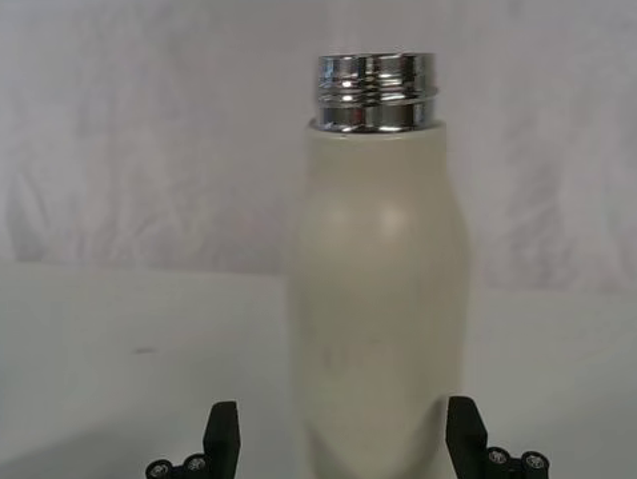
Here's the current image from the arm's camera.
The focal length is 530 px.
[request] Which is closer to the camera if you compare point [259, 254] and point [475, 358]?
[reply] The nearer one is point [475, 358].
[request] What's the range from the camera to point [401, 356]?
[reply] About 167 mm.
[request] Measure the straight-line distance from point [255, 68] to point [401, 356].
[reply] About 453 mm.
